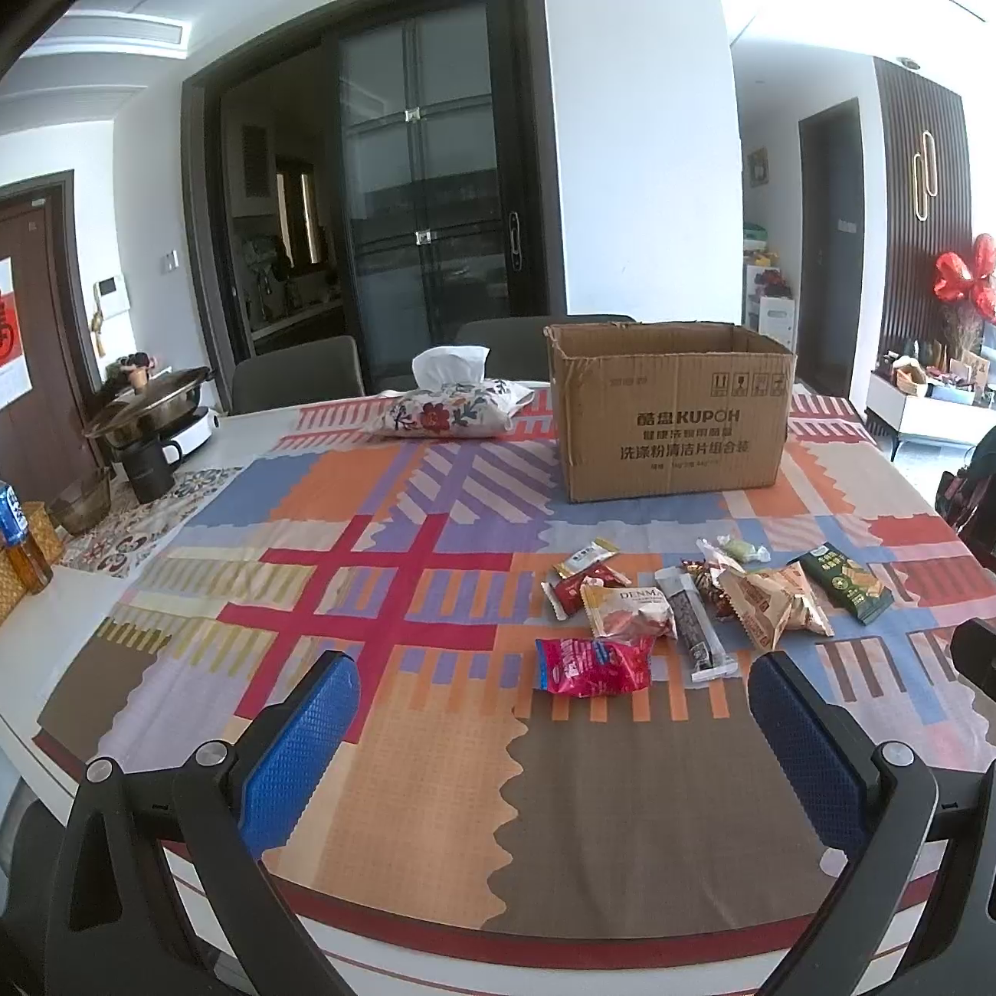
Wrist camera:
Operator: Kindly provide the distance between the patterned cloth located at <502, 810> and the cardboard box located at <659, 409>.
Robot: It's about 0.346m.
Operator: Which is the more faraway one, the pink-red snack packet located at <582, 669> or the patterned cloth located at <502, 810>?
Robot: The pink-red snack packet is farther.
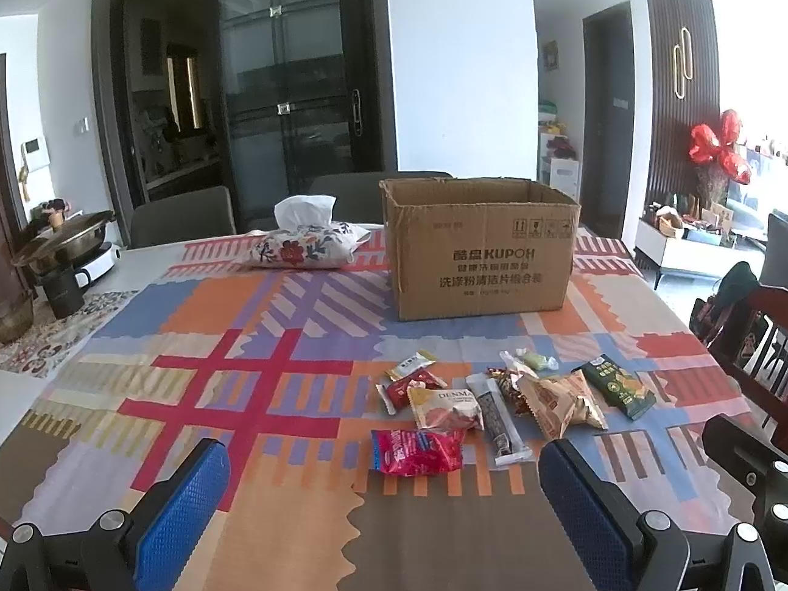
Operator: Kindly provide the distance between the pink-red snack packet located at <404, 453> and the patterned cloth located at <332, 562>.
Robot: It's about 0.097m.
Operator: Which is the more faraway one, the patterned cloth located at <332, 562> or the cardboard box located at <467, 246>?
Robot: The cardboard box is farther.
